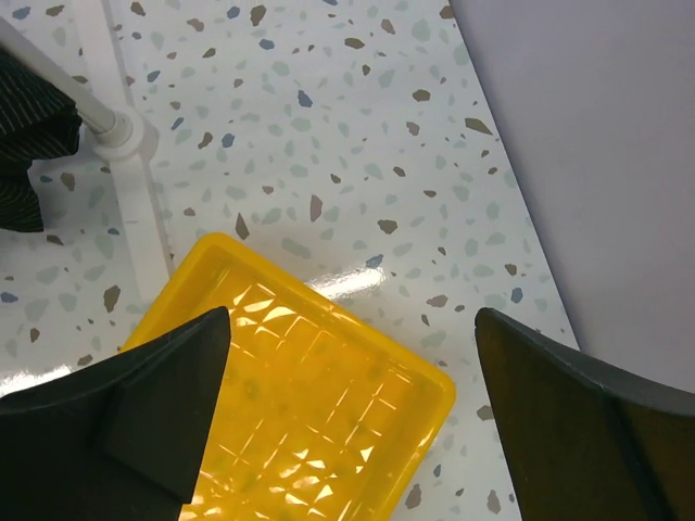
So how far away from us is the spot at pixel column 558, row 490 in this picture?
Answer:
8.9 cm
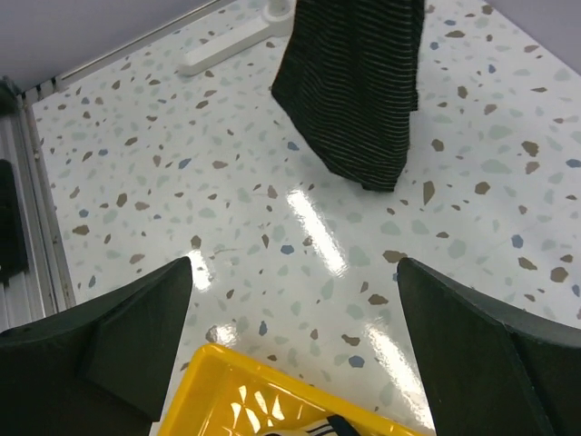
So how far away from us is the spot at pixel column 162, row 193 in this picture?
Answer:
48.5 cm
